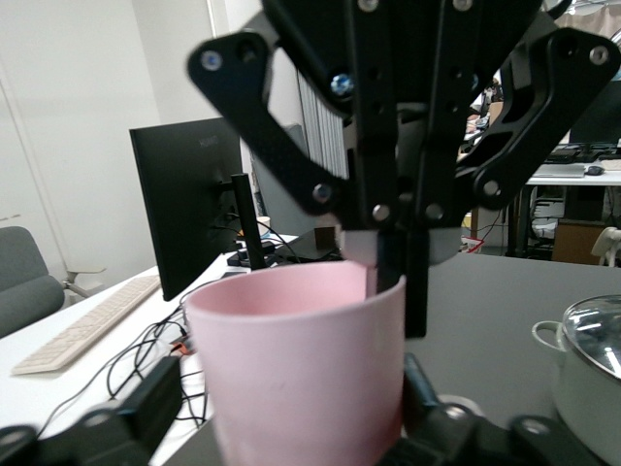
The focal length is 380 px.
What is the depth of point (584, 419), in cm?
46.9
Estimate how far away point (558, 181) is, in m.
1.827
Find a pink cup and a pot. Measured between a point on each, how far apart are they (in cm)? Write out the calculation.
Pink cup: pixel (301, 354), depth ≈ 10.0 cm
Pot: pixel (585, 349), depth ≈ 46.3 cm
Difference across the image ≈ 35.8 cm
Depth difference = 46.3 − 10.0 = 36.3 cm
Distance = √(difference across the image² + depth difference²) = √(35.8² + 36.3²) = 51.0 cm
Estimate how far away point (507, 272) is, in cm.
96.9
